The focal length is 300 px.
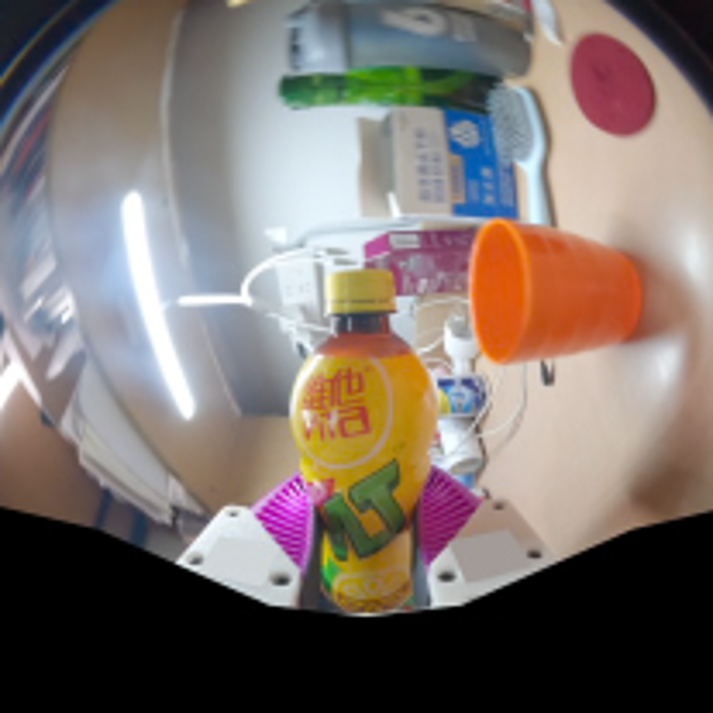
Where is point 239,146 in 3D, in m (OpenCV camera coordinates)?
(-0.224, -0.387, 0.426)

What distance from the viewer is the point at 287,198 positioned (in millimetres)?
493

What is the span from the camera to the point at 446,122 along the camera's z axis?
0.722ft

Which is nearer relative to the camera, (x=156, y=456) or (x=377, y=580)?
(x=377, y=580)

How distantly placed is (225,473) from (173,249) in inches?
17.02

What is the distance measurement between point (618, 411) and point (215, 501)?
0.611m

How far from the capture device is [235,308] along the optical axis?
63.3 centimetres

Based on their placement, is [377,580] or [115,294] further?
[115,294]

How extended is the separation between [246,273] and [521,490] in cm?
60.8

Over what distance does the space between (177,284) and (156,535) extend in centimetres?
90.6

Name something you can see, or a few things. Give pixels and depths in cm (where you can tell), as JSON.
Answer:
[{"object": "orange plastic cup", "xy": [552, 287], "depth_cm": 10.3}, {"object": "green-labelled package", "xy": [387, 94], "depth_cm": 23.2}, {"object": "round dark red disc", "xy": [611, 84]}]

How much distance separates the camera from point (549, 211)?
190mm

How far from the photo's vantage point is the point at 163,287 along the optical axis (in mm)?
371

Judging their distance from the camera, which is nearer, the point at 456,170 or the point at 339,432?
the point at 339,432

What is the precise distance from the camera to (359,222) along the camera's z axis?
0.506m

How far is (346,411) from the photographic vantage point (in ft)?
0.294

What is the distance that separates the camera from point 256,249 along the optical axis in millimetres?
554

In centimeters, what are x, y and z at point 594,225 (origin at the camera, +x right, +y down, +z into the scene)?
(16.4, -8.9, 14.3)
